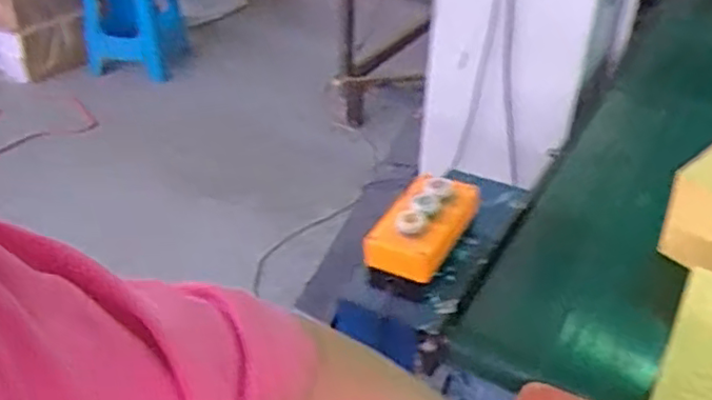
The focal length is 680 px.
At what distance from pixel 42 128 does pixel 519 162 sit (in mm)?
1824

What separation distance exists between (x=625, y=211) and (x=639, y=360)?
259 mm

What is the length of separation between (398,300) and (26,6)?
2.263m

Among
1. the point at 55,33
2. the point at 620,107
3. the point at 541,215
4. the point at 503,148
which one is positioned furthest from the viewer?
the point at 55,33

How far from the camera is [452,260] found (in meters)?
0.767

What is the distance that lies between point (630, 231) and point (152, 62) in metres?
2.086

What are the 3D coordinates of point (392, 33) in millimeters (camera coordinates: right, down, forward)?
(144, -662, 2704)

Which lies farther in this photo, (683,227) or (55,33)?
(55,33)

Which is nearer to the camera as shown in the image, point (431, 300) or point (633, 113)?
point (431, 300)

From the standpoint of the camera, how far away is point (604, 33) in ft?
4.213

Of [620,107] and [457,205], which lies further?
[620,107]

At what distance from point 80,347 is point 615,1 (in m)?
1.198

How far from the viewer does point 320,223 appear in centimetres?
211.8

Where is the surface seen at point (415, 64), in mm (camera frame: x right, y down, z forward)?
(213, -485, 2445)

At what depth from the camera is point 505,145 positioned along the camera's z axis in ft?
5.085

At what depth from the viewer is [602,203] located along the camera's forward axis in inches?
37.00

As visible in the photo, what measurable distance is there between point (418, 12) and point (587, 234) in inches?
68.55

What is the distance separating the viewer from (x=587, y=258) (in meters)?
0.865

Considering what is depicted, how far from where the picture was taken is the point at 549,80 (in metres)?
1.449

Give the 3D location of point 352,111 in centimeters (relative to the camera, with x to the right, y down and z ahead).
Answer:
(-1.3, -32.5, 249.0)

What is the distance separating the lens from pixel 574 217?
2.964 ft

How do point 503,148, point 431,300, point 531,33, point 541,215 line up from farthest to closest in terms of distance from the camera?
point 503,148 → point 531,33 → point 541,215 → point 431,300

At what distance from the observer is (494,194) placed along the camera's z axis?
0.864 meters
